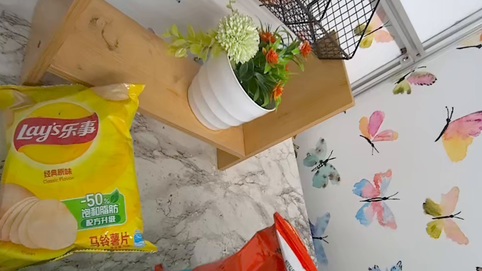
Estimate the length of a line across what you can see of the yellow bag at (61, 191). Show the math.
Real span ≈ 18.5 cm
Edges: (53, 86), (66, 254)
Apparent span = sqrt((66 - 53)^2 + (254 - 86)^2) = 169 px
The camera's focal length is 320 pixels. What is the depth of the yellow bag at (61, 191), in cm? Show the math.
Distance from the camera = focal length * real span / apparent span = 320 * 18.5 / 169 = 35.0 cm
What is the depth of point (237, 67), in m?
0.499
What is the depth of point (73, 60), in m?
0.396
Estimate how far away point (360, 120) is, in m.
0.931
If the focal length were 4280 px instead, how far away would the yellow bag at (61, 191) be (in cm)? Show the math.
Distance from the camera = focal length * real span / apparent span = 4280 * 18.5 / 169 = 468.5 cm
